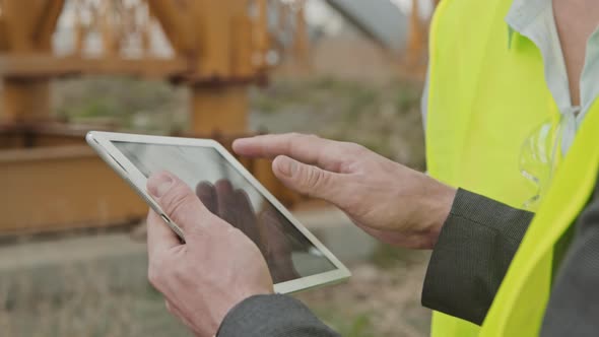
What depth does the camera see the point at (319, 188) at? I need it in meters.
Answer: 0.891 m from the camera.
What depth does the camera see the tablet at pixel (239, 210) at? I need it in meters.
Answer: 0.916 m from the camera.
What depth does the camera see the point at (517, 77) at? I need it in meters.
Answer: 0.977 m from the camera.
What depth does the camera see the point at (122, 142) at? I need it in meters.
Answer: 0.897 m from the camera.
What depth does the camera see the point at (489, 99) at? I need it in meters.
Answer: 0.992 m from the camera.
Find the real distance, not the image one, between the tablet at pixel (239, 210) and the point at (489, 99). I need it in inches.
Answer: About 9.7 in, straight-line.
